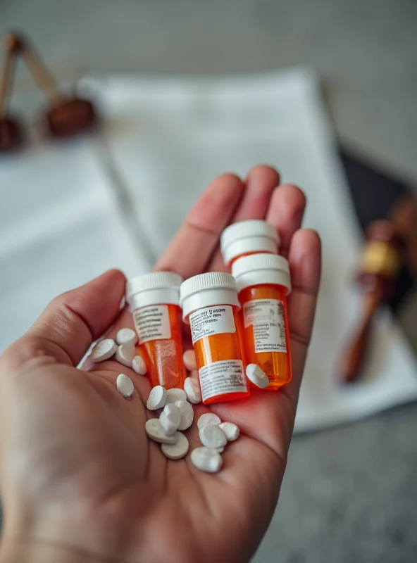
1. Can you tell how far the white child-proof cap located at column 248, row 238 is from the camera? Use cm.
38.4 cm
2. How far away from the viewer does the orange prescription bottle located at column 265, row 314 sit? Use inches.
14.2 in
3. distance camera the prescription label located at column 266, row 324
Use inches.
14.1 in
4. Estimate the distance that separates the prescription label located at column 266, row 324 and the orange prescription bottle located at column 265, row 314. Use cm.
0.5 cm
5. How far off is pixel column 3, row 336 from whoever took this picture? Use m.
0.477 m
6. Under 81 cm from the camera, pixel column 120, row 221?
yes
